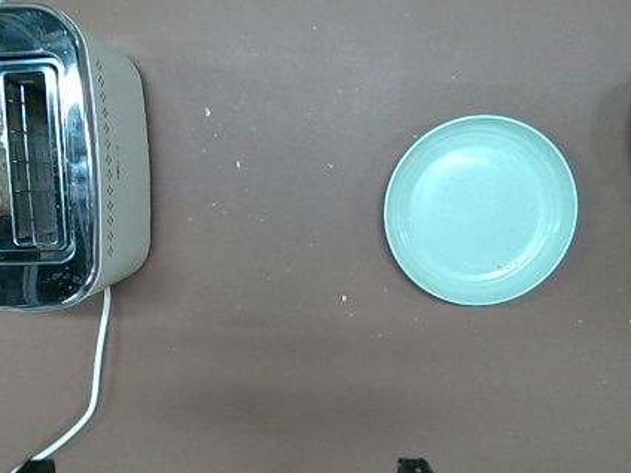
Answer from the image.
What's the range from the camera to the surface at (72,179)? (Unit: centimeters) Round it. about 44 cm
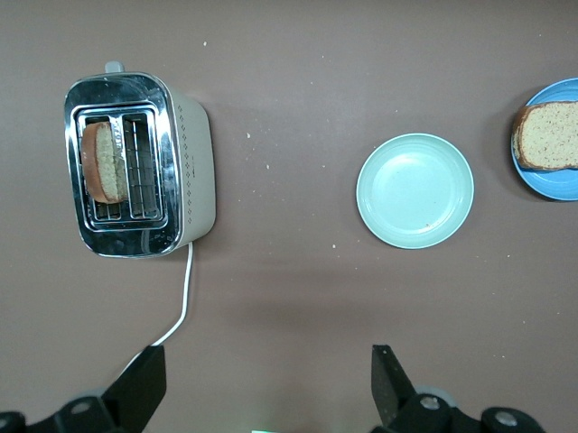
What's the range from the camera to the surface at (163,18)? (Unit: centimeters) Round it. about 61 cm
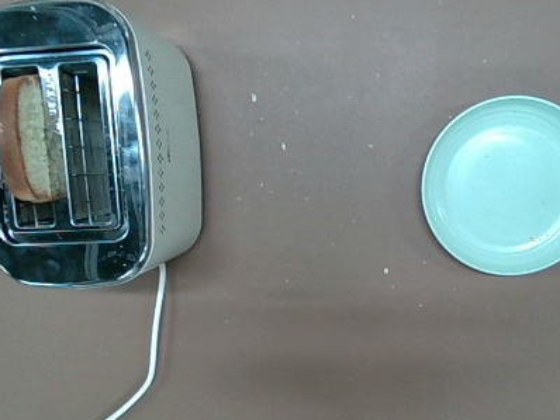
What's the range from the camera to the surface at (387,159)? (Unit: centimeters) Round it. about 62 cm
